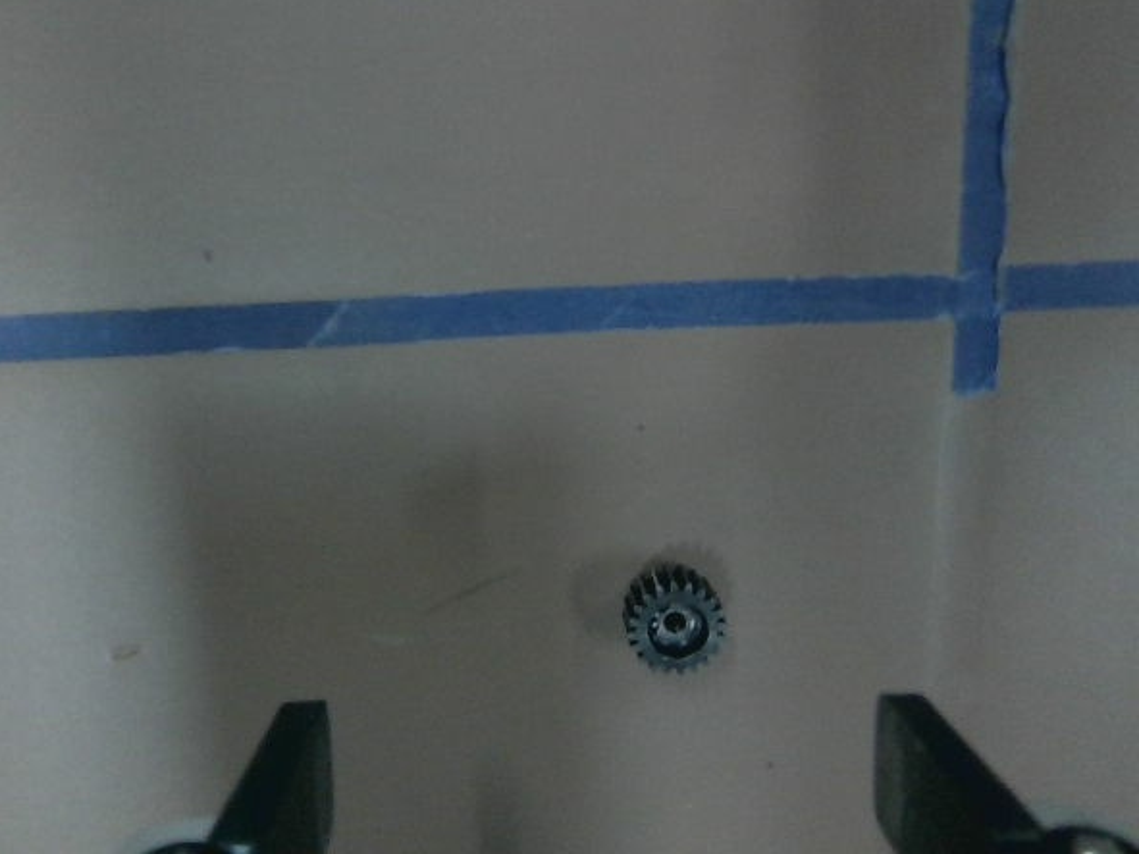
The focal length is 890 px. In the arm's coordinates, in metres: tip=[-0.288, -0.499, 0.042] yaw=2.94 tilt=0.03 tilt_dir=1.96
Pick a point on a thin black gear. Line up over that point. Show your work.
Thin black gear: pixel (673, 612)
Spot straight below the gripper: (579, 620)
Gap right in the picture ≈ 0.021 m
Gap up in the picture ≈ 0.003 m
Picture right, in the arm's axes = (cos(yaw), sin(yaw)) = (cos(2.94), sin(2.94)) = (-0.980, 0.200)
Picture up, in the arm's axes = (-sin(yaw), cos(yaw)) = (-0.200, -0.980)
Move = gap right * picture right + gap up * picture up = 0.021 * (-0.980, 0.200) + 0.003 * (-0.200, -0.980) = (-0.021, 0.001) m
New position = tip + move = (-0.288, -0.499) + (-0.021, 0.001) = (-0.309, -0.498) m
Length of the move = sqrt((-0.021)^2 + 0.001^2) = 0.021 m
Lined up already (within 0.02 m)? 0.021 >= 0.02, so no
